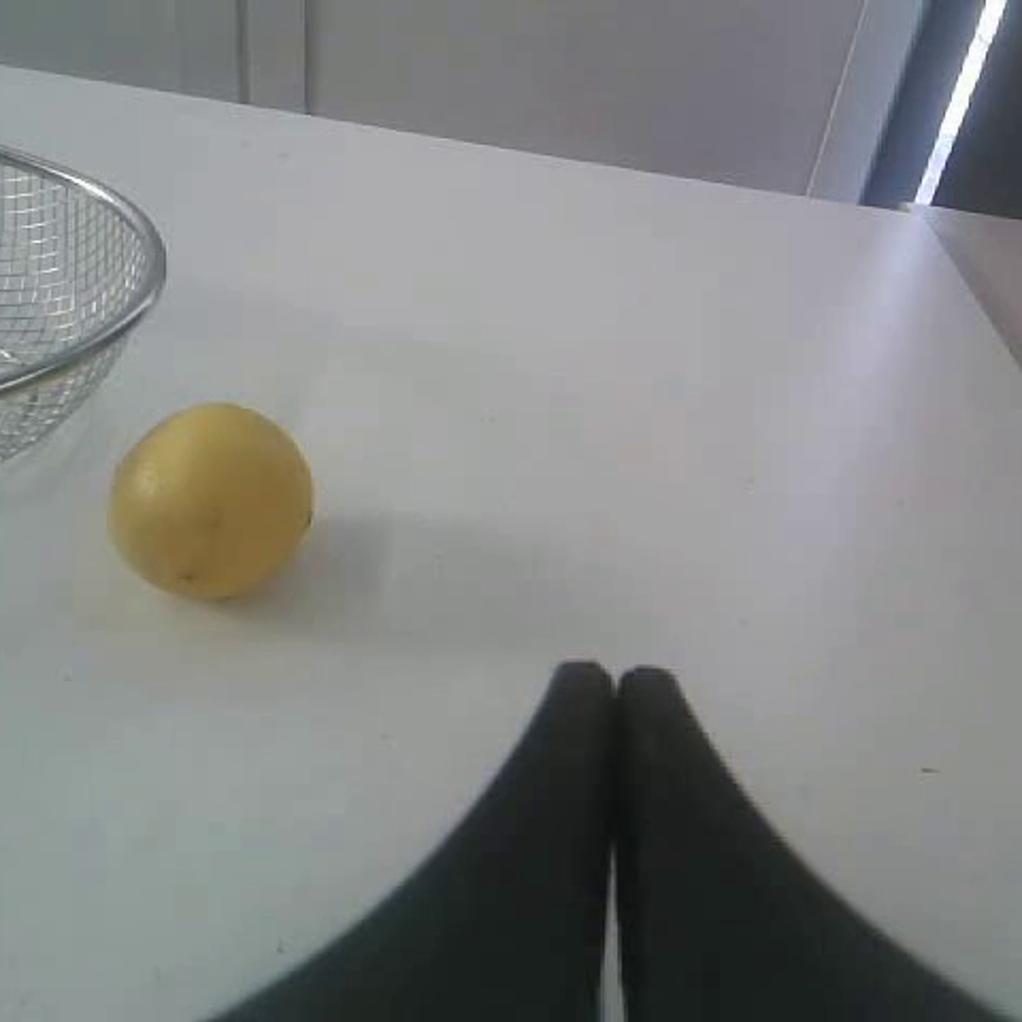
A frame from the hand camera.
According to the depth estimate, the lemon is 31.2 cm from the camera.
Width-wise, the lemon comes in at 6.1 cm.
